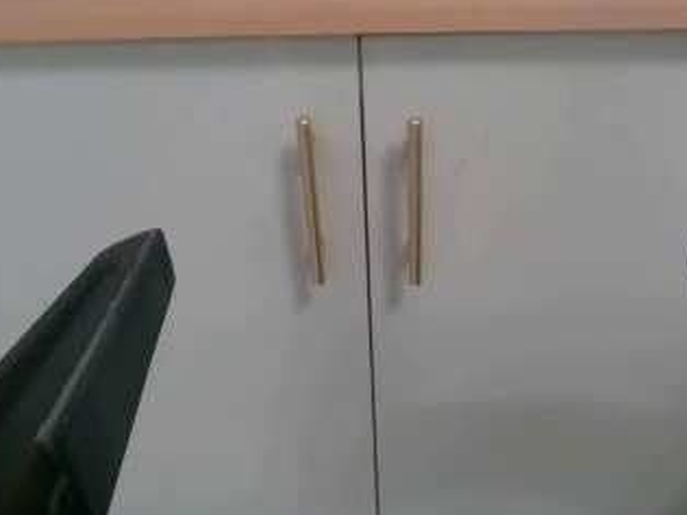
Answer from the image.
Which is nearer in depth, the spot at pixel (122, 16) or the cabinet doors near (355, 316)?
The spot at pixel (122, 16).
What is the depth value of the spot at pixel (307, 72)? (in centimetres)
~48.9 centimetres.
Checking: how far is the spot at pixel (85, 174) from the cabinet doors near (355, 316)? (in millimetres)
~241 millimetres.
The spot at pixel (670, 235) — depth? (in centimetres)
~55.0 centimetres.
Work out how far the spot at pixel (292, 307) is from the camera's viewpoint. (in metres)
~0.612 metres.
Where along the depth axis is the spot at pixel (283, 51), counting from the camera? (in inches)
~18.9 inches.
